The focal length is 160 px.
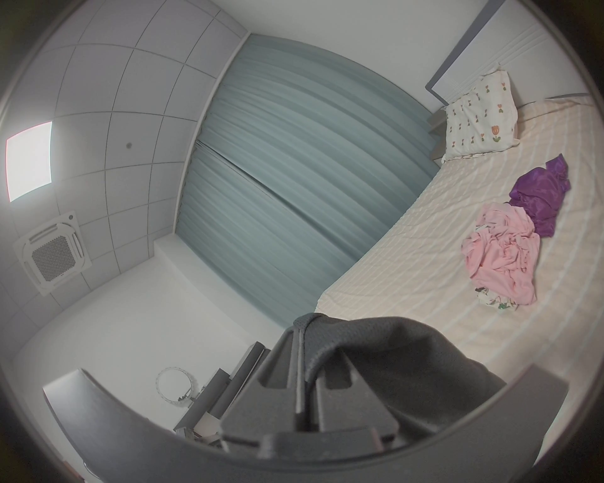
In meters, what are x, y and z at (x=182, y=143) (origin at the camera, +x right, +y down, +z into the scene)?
(-1.581, -1.314, 1.668)

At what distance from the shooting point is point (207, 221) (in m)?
2.205

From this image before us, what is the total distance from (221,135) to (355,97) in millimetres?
1572

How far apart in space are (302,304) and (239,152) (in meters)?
2.108

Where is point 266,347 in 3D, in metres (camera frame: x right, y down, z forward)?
(-0.516, 1.555, 2.121)

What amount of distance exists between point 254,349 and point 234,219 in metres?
1.850

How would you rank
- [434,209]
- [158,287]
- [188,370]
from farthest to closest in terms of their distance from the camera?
[158,287] > [188,370] > [434,209]

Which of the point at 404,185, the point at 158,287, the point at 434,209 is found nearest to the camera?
the point at 434,209

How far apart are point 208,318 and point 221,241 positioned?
125.7 centimetres

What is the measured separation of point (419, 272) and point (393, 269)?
20.9cm

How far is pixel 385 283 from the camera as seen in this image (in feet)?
2.585

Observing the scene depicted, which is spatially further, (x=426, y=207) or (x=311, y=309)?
(x=311, y=309)

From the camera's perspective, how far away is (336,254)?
1.749 metres

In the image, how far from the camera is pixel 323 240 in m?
1.746

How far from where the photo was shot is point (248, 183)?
1.786 metres

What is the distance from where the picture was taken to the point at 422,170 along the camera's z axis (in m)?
1.206

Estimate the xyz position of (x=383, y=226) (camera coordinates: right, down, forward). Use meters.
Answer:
(0.807, -0.146, 1.499)

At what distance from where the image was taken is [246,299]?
2.509 m

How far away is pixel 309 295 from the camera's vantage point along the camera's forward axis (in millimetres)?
2092

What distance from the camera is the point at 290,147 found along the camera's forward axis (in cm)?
150.2

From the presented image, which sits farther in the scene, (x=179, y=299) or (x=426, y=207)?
(x=179, y=299)

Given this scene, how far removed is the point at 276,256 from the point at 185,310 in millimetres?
1750

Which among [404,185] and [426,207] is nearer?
[426,207]
